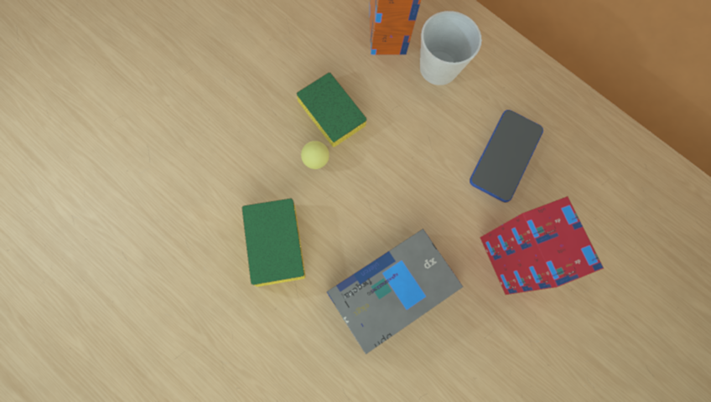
Prompt: 40 cm: is the ball located at column 314, row 155 farther than that from the camera? Write 1 for yes and 0 for no.
Response: 1

Prompt: Could you check if the sponge located at column 272, row 242 is closer to the camera than 30 cm? Write 1 for yes and 0 for no.
Response: 0

Prompt: What's the depth of pixel column 249, row 210 in this frame? Round it.
Response: approx. 66 cm

